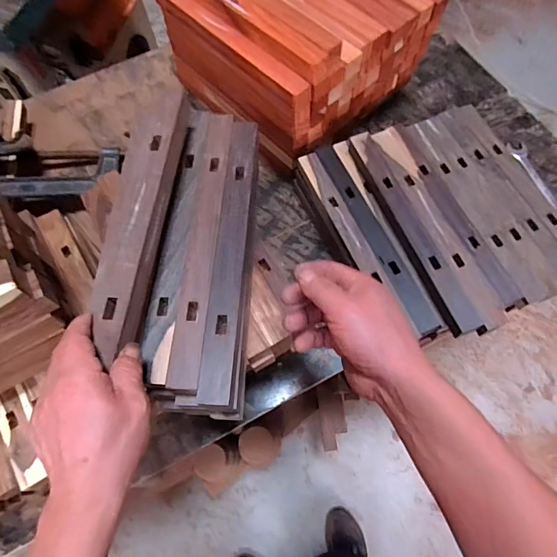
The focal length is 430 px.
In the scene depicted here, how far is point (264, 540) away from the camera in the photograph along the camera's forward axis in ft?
3.805

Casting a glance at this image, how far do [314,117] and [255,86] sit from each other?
98 millimetres

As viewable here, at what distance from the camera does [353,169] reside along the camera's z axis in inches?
26.04

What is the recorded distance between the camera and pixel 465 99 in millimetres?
816

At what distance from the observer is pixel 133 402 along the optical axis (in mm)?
322

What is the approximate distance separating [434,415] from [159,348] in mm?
249

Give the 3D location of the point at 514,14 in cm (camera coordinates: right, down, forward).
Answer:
(104.5, -116.9, 191.1)

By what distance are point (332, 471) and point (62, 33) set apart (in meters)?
1.443

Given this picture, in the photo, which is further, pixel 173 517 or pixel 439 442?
pixel 173 517

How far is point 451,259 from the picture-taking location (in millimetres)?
560

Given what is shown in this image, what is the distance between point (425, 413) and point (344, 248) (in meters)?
0.343

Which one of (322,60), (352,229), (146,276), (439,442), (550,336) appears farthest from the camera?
(550,336)

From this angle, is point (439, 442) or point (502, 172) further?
point (502, 172)

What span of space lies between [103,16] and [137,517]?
1.451 meters

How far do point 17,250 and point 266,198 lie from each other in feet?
1.404

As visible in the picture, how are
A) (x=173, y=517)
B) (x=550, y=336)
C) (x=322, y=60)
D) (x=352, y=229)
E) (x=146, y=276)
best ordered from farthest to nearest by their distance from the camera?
(x=550, y=336)
(x=173, y=517)
(x=352, y=229)
(x=322, y=60)
(x=146, y=276)

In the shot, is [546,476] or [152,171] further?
[546,476]

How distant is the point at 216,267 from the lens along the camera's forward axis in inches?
17.42

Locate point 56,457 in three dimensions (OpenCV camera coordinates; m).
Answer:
(-0.154, 0.125, 0.300)

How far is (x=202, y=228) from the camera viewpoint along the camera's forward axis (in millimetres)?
461

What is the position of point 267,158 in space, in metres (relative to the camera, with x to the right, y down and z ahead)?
(-0.019, -0.216, 0.775)

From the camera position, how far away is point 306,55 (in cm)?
55.6

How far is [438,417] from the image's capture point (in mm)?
304
